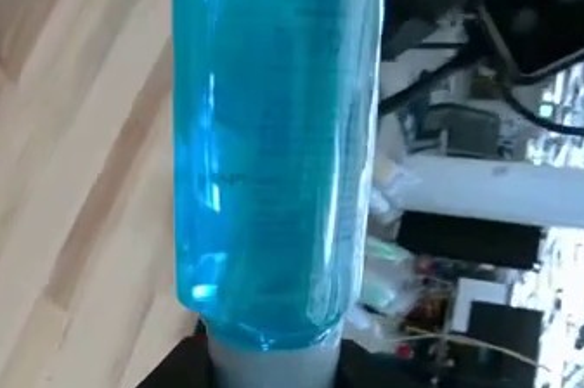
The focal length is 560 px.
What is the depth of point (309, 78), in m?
0.074
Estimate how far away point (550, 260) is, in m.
4.019
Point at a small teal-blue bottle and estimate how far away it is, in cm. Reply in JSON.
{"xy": [274, 9], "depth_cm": 7.1}
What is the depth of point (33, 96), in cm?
31.9
